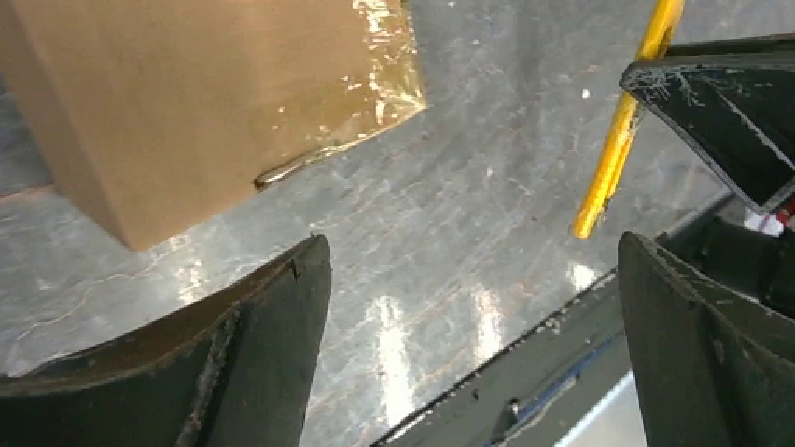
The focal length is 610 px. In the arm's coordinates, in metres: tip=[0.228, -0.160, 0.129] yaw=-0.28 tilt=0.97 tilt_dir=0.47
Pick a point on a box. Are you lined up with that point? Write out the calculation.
Box: pixel (189, 16)
Going straight down, the gripper lands at: (236, 160)
Offset right in the image ≈ -0.037 m
Offset up in the image ≈ 0.055 m
Image right, in the arm's axes = (cos(yaw), sin(yaw)) = (cos(-0.28), sin(-0.28)) = (0.961, -0.276)
Image up, in the arm's axes = (-sin(yaw), cos(yaw)) = (0.276, 0.961)
Move = offset right × image right + offset up × image up = -0.037 × (0.961, -0.276) + 0.055 × (0.276, 0.961) = (-0.020, 0.063) m
Goal = tip + move = (0.228, -0.160) + (-0.020, 0.063) = (0.208, -0.097) m
Length of the move = √((-0.020)² + 0.063²) = 0.066 m
Lined up (within 0.02 m)? 0.066 ≥ 0.02, so no
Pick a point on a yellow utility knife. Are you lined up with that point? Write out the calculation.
Yellow utility knife: pixel (669, 5)
Going straight down, the gripper lands at: (236, 160)
Offset right in the image ≈ 0.147 m
Offset up in the image ≈ 0.056 m
Image right, in the arm's axes = (cos(yaw), sin(yaw)) = (cos(-0.28), sin(-0.28)) = (0.961, -0.276)
Image up, in the arm's axes = (-sin(yaw), cos(yaw)) = (0.276, 0.961)
Move = offset right × image right + offset up × image up = 0.147 × (0.961, -0.276) + 0.056 × (0.276, 0.961) = (0.157, 0.013) m
Goal = tip + move = (0.228, -0.160) + (0.157, 0.013) = (0.385, -0.147) m
Length of the move = √(0.157² + 0.013²) = 0.158 m
Lined up (within 0.02 m)? 0.158 ≥ 0.02, so no
